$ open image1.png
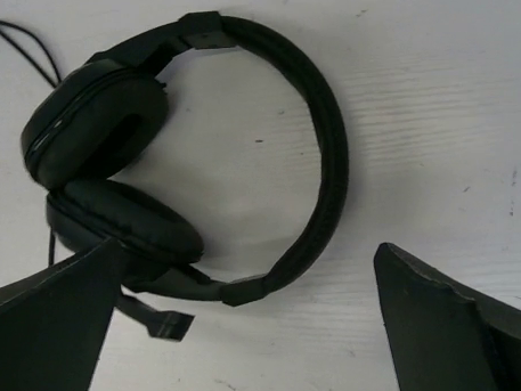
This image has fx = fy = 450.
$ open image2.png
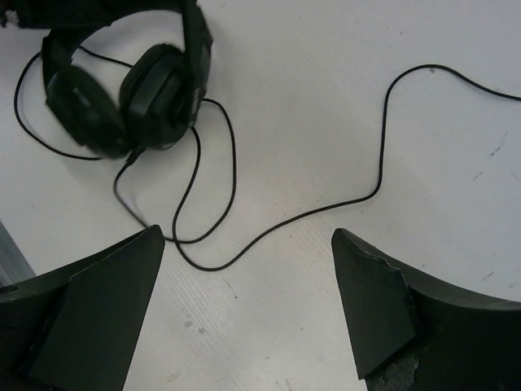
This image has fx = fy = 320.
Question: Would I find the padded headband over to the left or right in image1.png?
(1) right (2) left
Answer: 2

